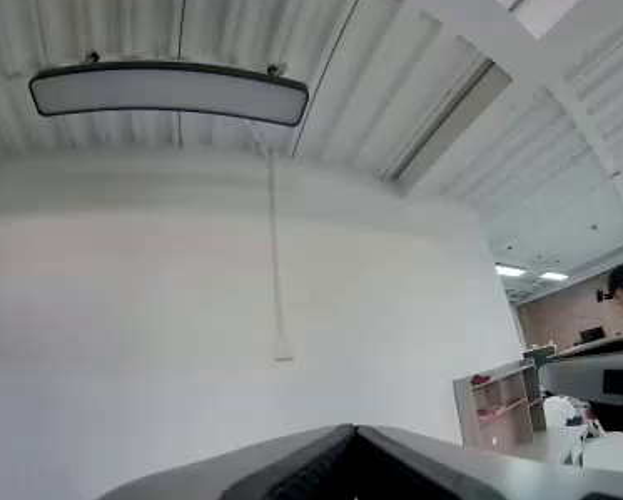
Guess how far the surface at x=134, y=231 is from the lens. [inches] ~46.7 inches
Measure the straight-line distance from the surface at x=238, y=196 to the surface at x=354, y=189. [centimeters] ~79.0 centimeters
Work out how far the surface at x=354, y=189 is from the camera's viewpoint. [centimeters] ~177.4 centimeters
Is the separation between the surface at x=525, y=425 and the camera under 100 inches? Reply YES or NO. YES
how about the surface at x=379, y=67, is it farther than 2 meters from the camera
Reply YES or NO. NO
